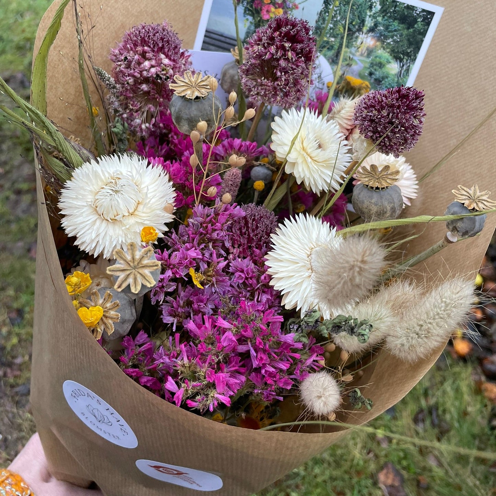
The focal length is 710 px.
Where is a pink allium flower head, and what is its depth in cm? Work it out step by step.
Location: (146, 72)
Endpoints: (134, 132), (157, 24)
Span in the image = √((157 − 134)² + (132 − 24)²) = 110 px
Real span ≈ 5.8 cm
Distance from the camera = focal length × real span ÷ span in the image = 710 × 5.8 ÷ 110 = 37.4 cm
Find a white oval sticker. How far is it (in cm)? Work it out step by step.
Location: (180, 475)
Endpoints: (136, 464), (221, 485)
Span in the image = √((221 − 136)² + (485 − 464)²) = 88 px
Real span ≈ 4.5 cm
Distance from the camera = focal length × real span ÷ span in the image = 710 × 4.5 ÷ 88 = 36.3 cm
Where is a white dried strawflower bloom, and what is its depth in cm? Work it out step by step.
Location: (115, 203)
Endpoints: (62, 225), (169, 180)
Span in the image = √((169 − 62)² + (225 − 180)²) = 116 px
Real span ≈ 5.5 cm
Distance from the camera = focal length × real span ÷ span in the image = 710 × 5.5 ÷ 116 = 33.7 cm
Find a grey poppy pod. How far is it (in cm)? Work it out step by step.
Location: (195, 112)
Endpoints: (170, 114), (221, 110)
Span in the image = √((221 − 170)² + (114 − 110)²) = 51 px
Real span ≈ 2.4 cm
Distance from the camera = focal length × real span ÷ span in the image = 710 × 2.4 ÷ 51 = 33.4 cm
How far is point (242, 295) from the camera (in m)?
0.347
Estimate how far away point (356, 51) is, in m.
0.420
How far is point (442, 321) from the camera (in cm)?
32.1
